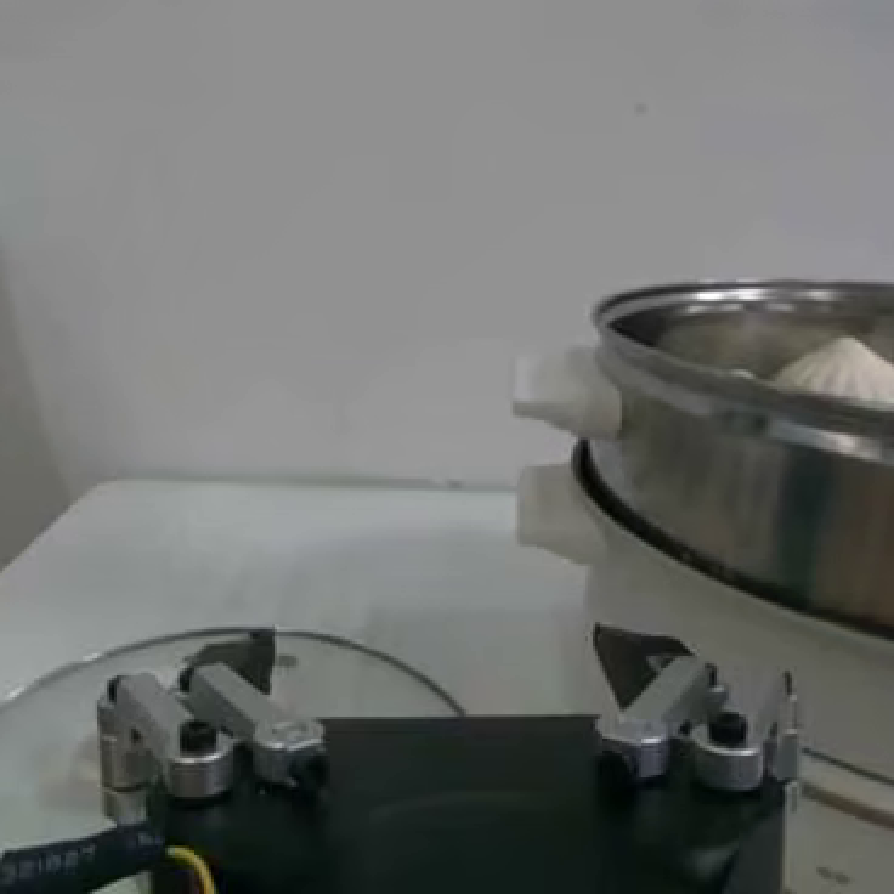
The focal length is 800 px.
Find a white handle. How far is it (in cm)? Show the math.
Position in the image: (564, 392)
Edge pixels: (513, 392), (618, 392)
Span in pixels = 618 − 513 = 105 px
Real span ≈ 4.3 cm
Depth = focal length × real span ÷ span in pixels = 800 × 4.3 ÷ 105 = 32.8 cm
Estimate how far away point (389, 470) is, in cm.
73.3
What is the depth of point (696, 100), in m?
0.610
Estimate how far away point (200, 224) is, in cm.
67.4
